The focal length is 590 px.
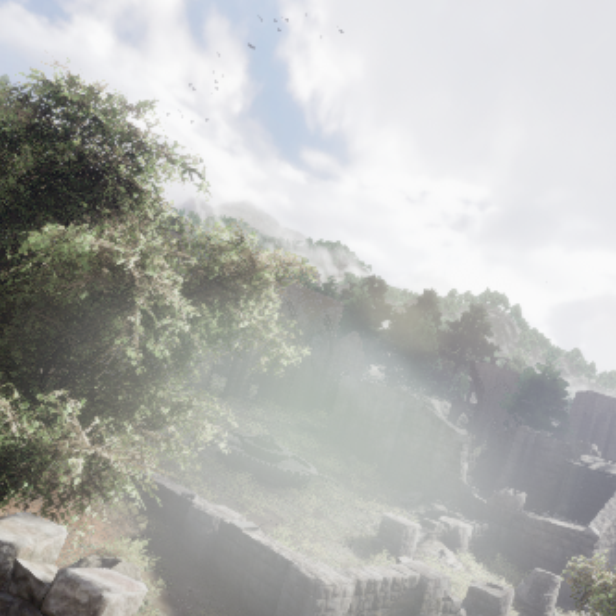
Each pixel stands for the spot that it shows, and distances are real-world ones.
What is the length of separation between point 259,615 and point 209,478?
10.2 meters

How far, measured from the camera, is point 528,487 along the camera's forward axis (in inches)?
1597

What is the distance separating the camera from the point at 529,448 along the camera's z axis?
41.1m

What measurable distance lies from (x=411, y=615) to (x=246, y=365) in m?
28.9

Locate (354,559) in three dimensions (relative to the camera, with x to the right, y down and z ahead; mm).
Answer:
(1940, 10165, 22923)

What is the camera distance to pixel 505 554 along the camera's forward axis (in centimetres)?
3088

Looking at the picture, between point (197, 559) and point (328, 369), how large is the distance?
32306mm

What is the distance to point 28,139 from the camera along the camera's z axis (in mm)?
10964

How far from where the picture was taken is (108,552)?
16.8 m

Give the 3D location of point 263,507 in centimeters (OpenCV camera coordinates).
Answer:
(-172, 858, 2490)

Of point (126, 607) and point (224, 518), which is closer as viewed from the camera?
point (126, 607)

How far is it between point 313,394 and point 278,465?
64.9ft

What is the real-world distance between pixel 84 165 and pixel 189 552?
13340mm

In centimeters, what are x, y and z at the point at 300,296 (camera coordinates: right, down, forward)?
(-26, -53, 4785)

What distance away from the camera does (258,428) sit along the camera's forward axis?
36.7 metres

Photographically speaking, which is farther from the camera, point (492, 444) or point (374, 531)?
point (492, 444)

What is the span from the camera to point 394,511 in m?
31.5

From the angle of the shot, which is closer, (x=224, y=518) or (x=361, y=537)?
(x=224, y=518)

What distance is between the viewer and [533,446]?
135 ft

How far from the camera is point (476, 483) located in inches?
1639

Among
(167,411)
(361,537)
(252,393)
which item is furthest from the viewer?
(252,393)

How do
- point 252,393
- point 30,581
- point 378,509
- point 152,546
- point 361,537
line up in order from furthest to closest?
point 252,393 → point 378,509 → point 361,537 → point 152,546 → point 30,581

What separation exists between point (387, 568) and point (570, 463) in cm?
2290
